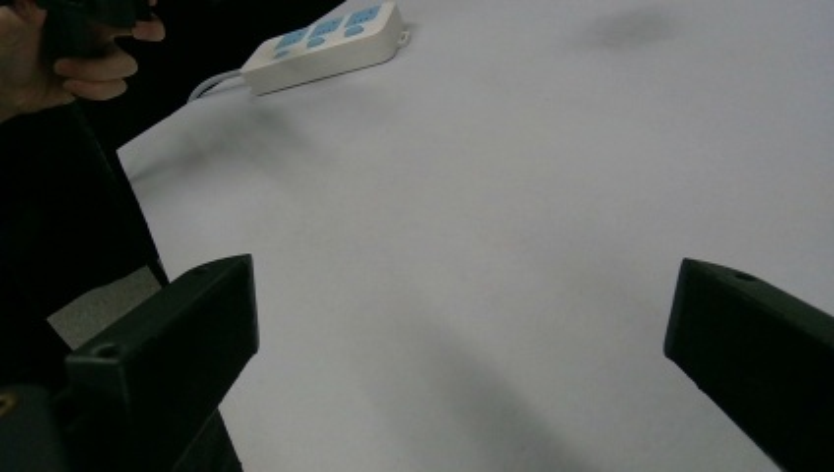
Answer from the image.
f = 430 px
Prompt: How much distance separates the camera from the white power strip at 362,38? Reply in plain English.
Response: 37.3 centimetres from the camera.

